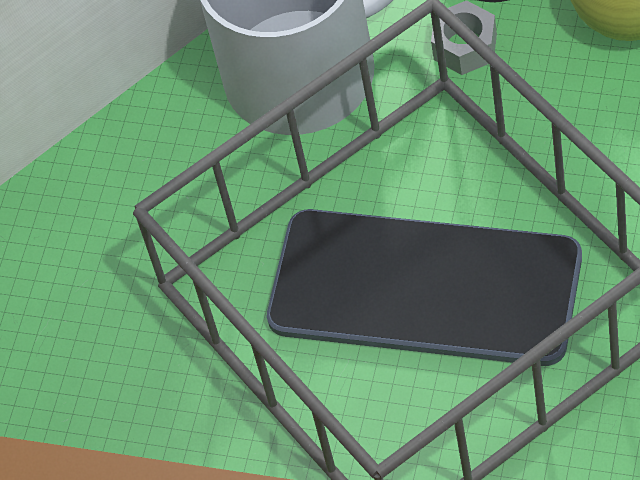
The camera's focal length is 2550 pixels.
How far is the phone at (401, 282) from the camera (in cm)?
129.6
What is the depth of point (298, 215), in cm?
130.7
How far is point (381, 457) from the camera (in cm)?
123.6
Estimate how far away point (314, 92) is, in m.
1.267
